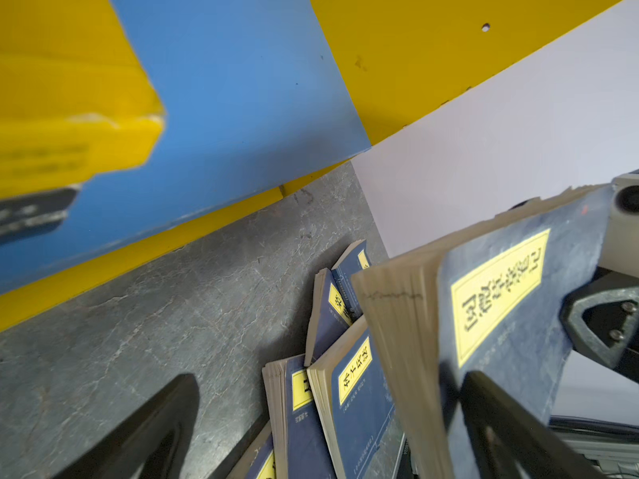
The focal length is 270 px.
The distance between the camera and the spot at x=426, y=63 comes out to 25 centimeters.
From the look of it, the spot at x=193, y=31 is 13 centimeters from the camera.
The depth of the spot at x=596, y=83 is 44 centimeters.
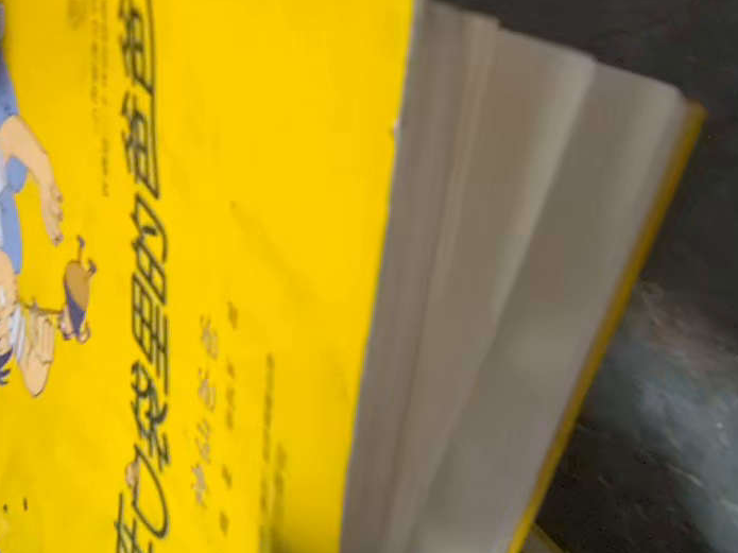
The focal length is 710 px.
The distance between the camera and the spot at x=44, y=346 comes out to 16 centimeters.
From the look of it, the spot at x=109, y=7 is 12 centimeters from the camera.
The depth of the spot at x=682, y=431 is 15 centimeters.
